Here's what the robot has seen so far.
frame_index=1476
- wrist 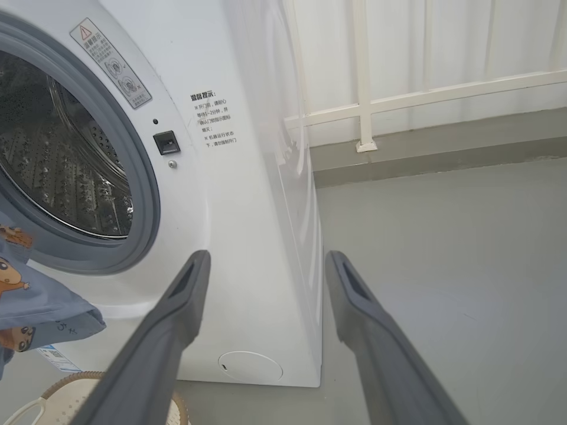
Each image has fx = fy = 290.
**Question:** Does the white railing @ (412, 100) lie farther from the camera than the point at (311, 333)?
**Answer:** yep

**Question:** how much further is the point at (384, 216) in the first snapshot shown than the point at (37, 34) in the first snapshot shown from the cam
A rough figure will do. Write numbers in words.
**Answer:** twenty-five inches

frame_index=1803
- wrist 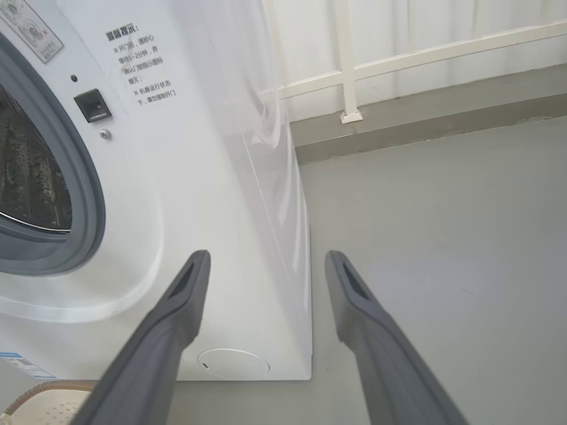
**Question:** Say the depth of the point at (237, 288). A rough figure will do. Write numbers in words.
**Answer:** twelve inches

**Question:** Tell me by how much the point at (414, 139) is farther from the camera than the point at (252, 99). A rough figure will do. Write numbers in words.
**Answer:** twenty-five inches

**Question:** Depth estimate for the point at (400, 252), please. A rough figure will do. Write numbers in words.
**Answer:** twenty-four inches

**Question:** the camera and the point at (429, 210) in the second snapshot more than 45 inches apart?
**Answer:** nope

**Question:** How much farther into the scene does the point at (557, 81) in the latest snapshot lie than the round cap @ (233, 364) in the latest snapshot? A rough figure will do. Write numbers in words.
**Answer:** nineteen inches

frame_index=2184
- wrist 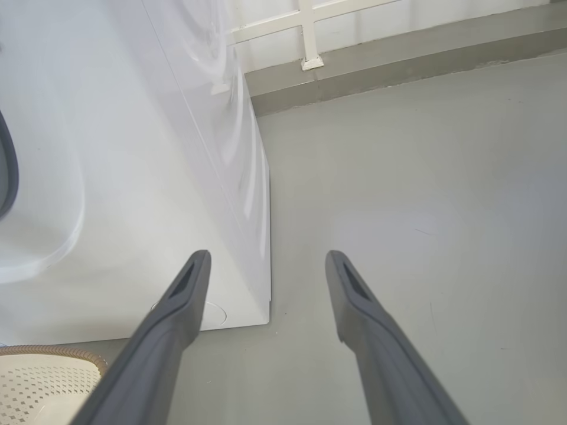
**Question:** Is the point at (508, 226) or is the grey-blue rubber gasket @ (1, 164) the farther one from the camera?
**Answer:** the point at (508, 226)

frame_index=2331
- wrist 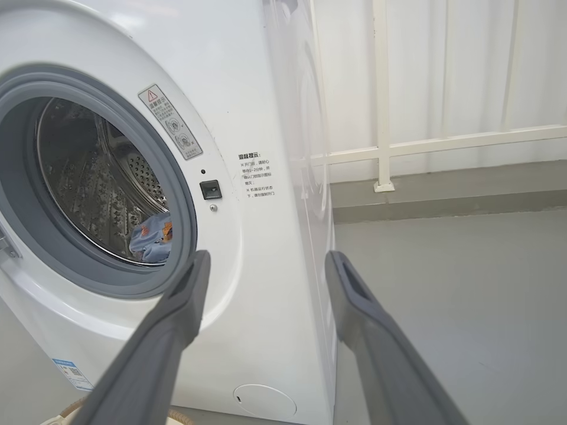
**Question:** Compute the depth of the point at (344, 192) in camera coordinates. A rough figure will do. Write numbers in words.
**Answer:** forty-five inches

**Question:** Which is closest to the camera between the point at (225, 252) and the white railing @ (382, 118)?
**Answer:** the point at (225, 252)

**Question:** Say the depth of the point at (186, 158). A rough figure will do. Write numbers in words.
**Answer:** twelve inches

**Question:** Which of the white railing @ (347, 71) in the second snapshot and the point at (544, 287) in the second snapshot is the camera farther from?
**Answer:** the white railing @ (347, 71) in the second snapshot

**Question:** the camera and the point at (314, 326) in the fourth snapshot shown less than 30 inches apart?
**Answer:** yep

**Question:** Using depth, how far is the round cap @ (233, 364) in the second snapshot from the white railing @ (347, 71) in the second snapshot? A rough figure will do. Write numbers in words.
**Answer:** thirty-four inches

